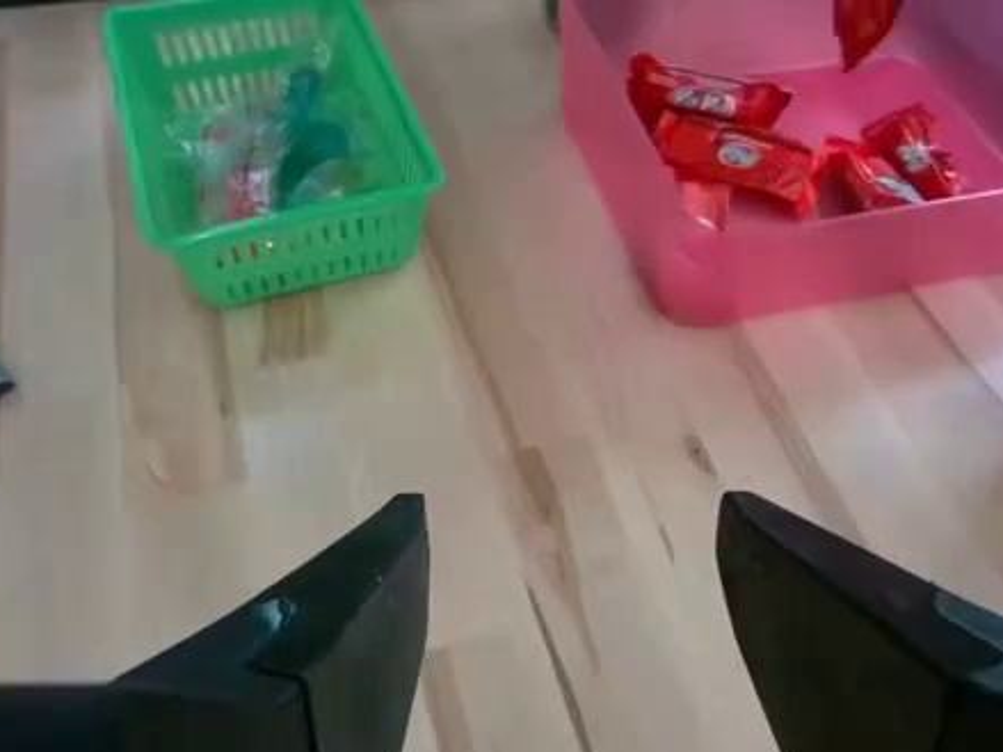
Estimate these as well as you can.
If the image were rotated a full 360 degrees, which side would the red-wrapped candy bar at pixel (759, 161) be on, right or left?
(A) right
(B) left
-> (A) right
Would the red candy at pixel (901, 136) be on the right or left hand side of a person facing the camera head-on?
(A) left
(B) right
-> (A) left
